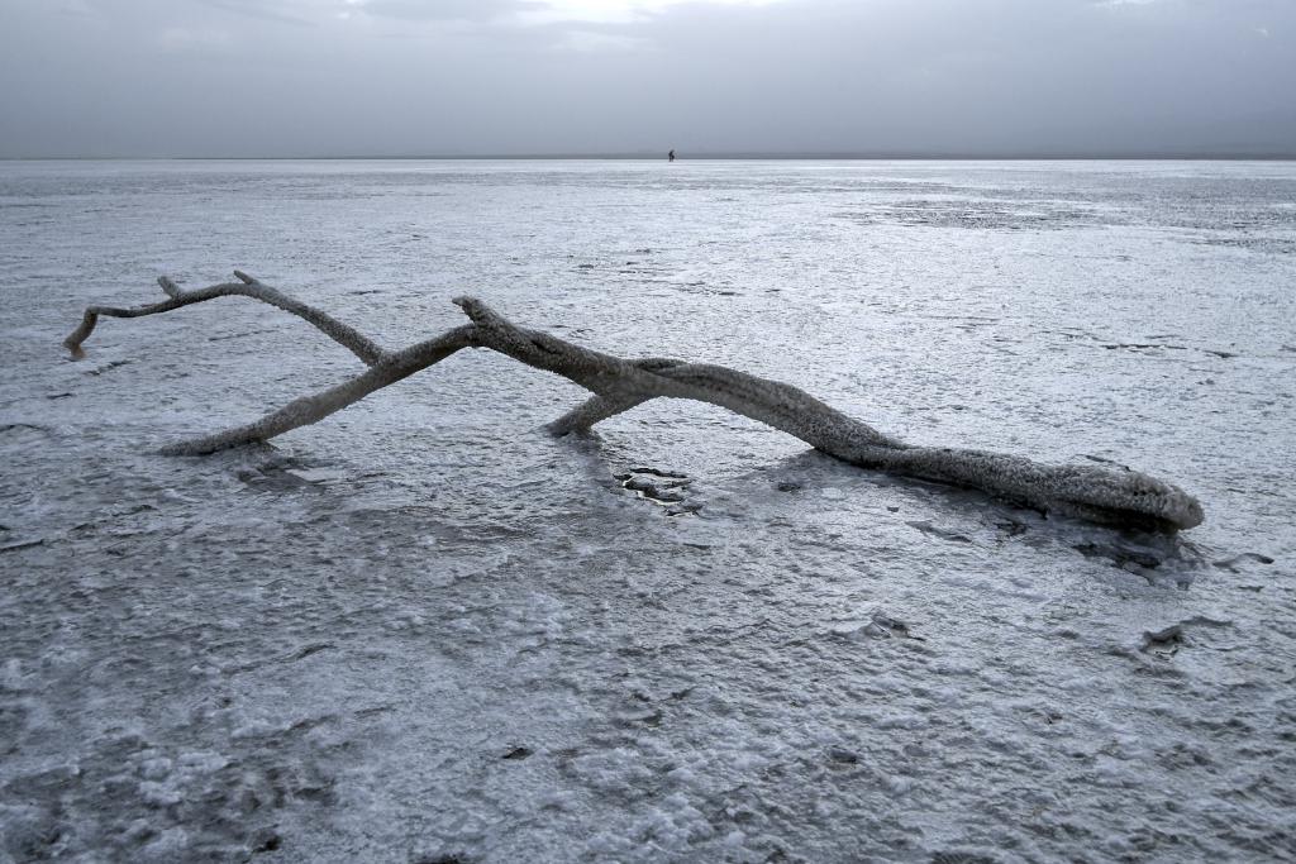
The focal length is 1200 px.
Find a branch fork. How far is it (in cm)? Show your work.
Pixel: (679, 380)
Opposite edges: (87, 310), (1199, 504)
Apparent span = √((1199 - 87)² + (504 - 310)²) = 1129 px
True span ≈ 350.0 cm
Distance from the camera = focal length · true span / apparent span = 1200 · 350.0 / 1129 = 372.0 cm
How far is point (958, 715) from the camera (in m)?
2.420
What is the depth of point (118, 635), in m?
2.658
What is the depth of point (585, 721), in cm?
240.5
